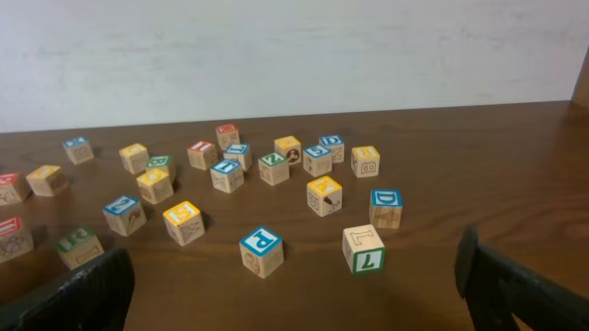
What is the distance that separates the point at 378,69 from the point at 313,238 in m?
0.378

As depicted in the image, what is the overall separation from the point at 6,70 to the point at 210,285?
1.888 ft

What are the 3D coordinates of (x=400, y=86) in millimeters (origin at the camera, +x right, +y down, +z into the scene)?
(201, -150, 610)

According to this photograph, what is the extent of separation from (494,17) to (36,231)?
75.4 centimetres

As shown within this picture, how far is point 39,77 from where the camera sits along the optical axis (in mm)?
566

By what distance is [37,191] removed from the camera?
42.6cm

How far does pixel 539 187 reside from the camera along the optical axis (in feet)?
1.318

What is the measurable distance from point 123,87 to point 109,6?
0.136 meters

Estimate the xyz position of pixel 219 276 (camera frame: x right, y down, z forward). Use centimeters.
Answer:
(-7.1, 10.6, 30.7)

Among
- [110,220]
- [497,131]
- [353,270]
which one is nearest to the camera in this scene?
[353,270]

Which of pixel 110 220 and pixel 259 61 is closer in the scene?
pixel 110 220

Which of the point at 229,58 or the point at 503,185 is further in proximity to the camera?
the point at 229,58

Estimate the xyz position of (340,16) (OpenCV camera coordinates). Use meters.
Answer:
(0.078, -0.254, 0.540)

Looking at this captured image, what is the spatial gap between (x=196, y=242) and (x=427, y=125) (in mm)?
434

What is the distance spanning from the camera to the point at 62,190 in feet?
1.439

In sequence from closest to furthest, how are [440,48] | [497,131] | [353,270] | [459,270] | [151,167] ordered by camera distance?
[459,270]
[353,270]
[151,167]
[497,131]
[440,48]

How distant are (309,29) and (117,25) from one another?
324 millimetres

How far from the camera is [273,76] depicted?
587 mm

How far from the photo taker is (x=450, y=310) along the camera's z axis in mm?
268

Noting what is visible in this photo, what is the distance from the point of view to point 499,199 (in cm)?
38.6

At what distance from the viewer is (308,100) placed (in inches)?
24.19

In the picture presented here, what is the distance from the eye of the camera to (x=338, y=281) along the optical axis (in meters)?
0.296

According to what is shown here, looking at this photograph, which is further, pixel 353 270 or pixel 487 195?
pixel 487 195
